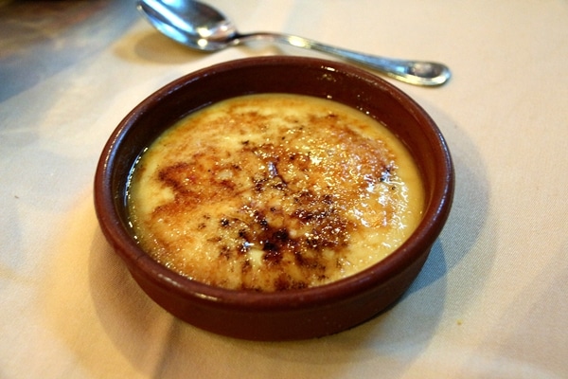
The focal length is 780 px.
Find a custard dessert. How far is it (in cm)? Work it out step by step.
Location: (275, 193)
Edges: (127, 199), (422, 185)
Size in the image = √((422 - 127)² + (199 - 185)²) = 295 px
Actual size ≈ 10.9 cm
Depth = focal length × actual size / size in the image = 780 × 10.9 / 295 = 28.8 cm
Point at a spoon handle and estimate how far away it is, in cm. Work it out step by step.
Location: (369, 61)
Edges: (239, 34), (449, 78)
Size in the image = √((449 - 239)² + (78 - 34)²) = 215 px
Actual size ≈ 10.1 cm
Depth = focal length × actual size / size in the image = 780 × 10.1 / 215 = 36.6 cm
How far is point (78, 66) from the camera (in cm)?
38.4
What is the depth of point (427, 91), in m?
0.360
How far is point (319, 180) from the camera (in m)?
0.292
